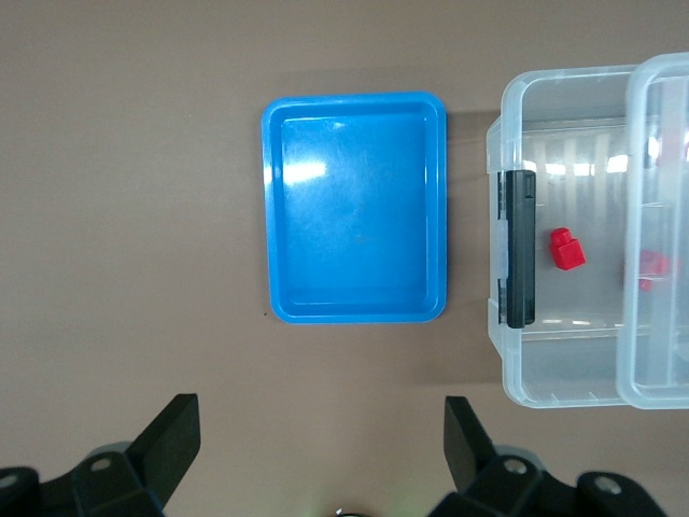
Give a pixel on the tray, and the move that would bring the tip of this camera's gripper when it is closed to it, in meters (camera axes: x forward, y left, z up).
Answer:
(354, 205), offset (0.475, -0.021, 0.151)

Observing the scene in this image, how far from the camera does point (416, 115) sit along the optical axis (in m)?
0.614

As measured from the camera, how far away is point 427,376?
2.205 feet

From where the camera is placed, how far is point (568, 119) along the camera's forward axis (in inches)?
23.59

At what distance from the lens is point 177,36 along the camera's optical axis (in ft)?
2.024

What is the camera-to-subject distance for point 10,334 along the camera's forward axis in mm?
693

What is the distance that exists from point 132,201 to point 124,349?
0.244 metres

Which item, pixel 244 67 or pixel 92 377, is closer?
pixel 244 67

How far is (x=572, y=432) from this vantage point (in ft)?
2.216

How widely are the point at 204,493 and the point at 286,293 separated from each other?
0.390m

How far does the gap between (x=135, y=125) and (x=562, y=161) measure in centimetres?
64.8

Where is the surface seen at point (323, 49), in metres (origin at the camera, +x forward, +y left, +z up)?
(0.611, 0.036, 0.315)

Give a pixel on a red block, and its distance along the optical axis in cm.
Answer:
(565, 250), 59.9 cm

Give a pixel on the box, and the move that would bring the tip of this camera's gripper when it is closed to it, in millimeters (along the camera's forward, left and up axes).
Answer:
(518, 365), offset (326, -211, -59)

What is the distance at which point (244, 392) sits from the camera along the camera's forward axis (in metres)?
0.689

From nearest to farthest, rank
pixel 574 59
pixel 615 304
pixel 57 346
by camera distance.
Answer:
1. pixel 574 59
2. pixel 615 304
3. pixel 57 346

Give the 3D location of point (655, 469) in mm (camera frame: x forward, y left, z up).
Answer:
(679, -503, -337)

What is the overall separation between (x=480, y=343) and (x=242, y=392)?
0.396 m

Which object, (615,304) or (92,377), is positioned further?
(92,377)

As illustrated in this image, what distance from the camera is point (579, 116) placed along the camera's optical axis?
1.958 feet
